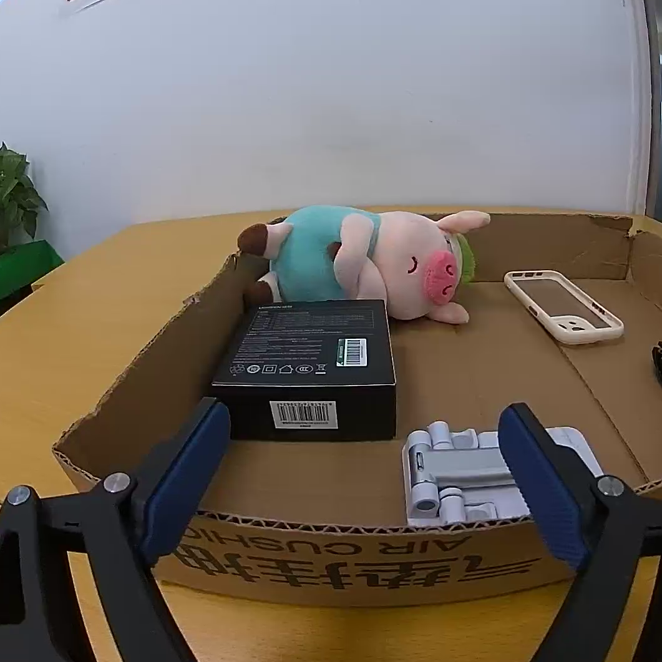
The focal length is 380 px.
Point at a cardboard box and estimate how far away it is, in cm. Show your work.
Position in the image: (303, 370)
Endpoints: (215, 373), (394, 370)
Size in pixels = √((394 - 215)² + (373 - 370)²) = 179 px
True size ≈ 9.8 cm
Depth = focal length · true size / size in pixels = 380 · 9.8 / 179 = 20.8 cm
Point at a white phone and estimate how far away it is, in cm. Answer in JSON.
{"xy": [566, 311], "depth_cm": 33.5}
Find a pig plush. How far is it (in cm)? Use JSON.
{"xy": [407, 261], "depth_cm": 29.6}
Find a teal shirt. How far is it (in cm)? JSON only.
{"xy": [303, 266], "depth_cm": 29.7}
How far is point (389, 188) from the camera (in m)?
0.822
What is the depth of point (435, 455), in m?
0.166
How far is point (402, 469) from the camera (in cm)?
19.0
